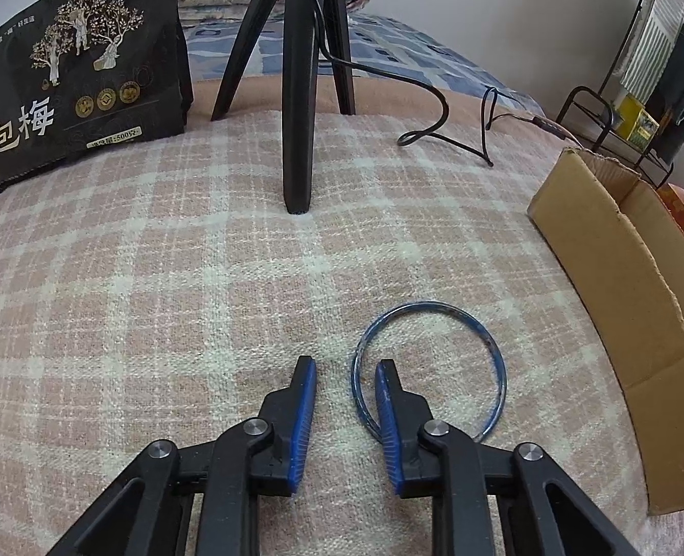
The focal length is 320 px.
Input: Is the spot at (144, 259) or the spot at (257, 184) the nearer one?
Output: the spot at (144, 259)
Input: Depth to the spot at (348, 155), please. [mm]
Output: 207 millimeters
Input: How much distance separates the camera from the spot at (542, 257) (mm)?
Output: 183 millimeters
